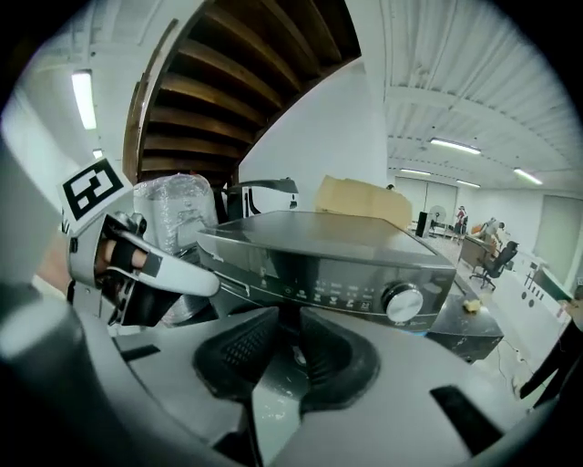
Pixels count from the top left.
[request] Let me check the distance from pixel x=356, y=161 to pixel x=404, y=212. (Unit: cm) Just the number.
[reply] 84.0
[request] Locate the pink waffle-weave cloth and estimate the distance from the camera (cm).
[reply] not in frame
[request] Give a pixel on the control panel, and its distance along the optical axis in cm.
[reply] x=355, y=274, 18.9 cm
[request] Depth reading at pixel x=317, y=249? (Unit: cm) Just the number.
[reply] 21.8
